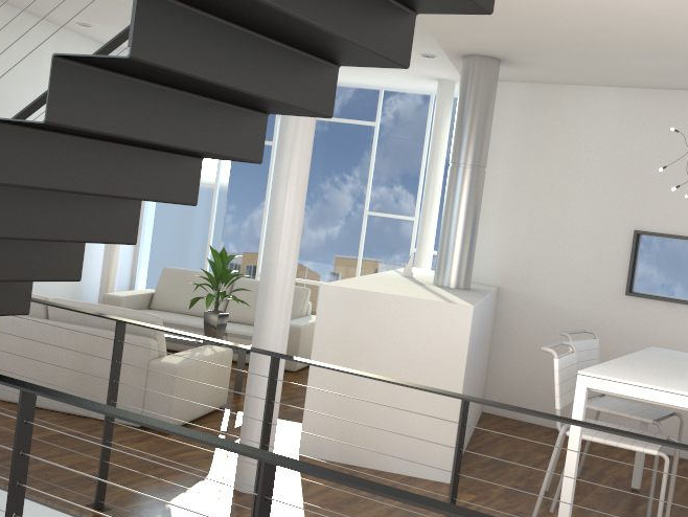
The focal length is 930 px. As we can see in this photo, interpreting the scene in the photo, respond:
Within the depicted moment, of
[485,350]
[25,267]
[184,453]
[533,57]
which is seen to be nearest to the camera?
[25,267]

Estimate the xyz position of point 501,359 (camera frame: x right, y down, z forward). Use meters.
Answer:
(1.04, 0.67, 6.12)

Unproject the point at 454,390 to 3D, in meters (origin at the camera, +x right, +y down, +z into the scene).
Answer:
(0.52, 0.62, 4.37)

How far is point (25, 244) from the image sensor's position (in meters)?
3.18

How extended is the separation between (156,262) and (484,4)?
7.33 metres

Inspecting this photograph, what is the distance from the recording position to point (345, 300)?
4.48 meters

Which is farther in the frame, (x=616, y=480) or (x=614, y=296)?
(x=614, y=296)

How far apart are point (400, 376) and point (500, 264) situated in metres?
1.95

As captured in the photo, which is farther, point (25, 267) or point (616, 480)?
point (616, 480)

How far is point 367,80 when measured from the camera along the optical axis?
8351mm

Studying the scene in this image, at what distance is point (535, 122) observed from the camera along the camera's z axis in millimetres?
6034

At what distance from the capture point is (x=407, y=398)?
4417mm

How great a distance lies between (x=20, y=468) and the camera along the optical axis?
220cm

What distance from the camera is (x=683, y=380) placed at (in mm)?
3579

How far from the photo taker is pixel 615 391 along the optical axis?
134 inches

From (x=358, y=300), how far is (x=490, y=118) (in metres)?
1.58

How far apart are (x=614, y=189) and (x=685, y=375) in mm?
2248

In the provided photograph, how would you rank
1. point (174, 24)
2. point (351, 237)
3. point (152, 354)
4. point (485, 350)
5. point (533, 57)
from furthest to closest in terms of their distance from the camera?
point (351, 237)
point (485, 350)
point (533, 57)
point (152, 354)
point (174, 24)

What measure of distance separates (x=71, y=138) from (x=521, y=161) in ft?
13.0

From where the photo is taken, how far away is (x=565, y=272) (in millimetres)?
5922

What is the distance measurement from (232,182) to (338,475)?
7.68 m

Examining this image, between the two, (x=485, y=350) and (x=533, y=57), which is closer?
(x=533, y=57)

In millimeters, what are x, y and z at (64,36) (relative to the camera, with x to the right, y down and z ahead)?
(-2316, -1841, 7684)
